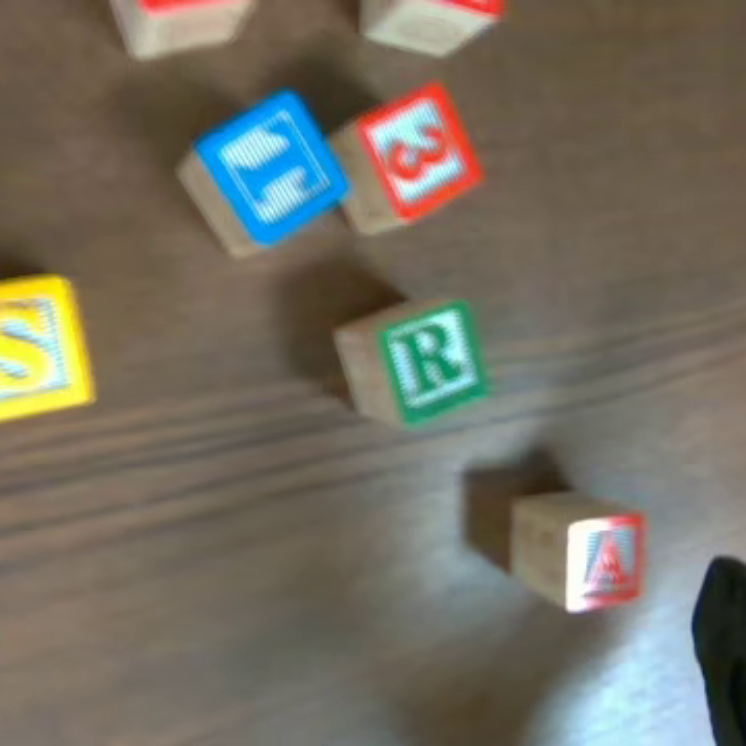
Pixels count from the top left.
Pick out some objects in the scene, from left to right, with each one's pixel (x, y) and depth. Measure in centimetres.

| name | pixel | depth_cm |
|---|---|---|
| blue letter block | [272, 164] | 17.4 |
| green letter block | [434, 357] | 19.4 |

